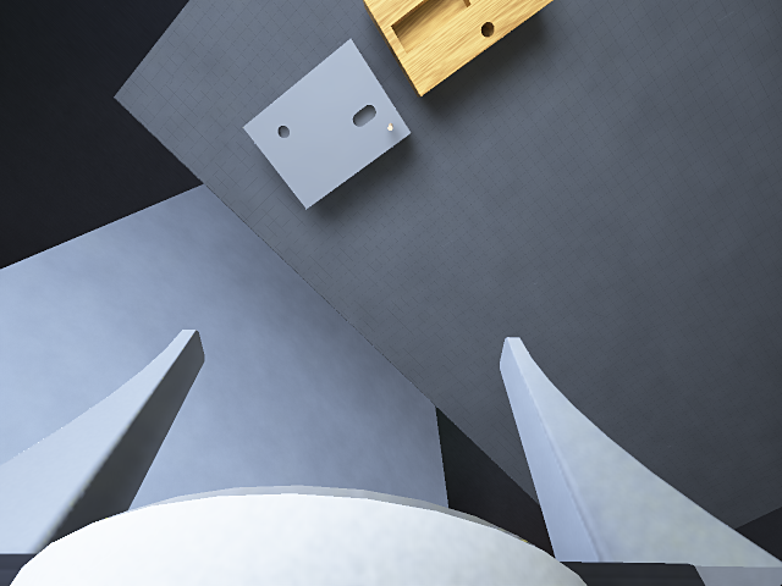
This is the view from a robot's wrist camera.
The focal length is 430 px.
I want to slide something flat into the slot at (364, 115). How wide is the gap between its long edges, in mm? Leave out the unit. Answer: 13
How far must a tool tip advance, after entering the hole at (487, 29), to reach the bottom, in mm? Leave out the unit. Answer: 22
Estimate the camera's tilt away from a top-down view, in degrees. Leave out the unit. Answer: 24
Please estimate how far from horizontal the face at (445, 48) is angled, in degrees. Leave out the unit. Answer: 0
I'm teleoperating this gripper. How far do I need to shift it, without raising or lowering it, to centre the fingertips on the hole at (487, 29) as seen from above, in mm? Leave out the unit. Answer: 153
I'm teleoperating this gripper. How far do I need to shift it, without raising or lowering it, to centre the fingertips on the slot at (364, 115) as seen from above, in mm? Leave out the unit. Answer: 53
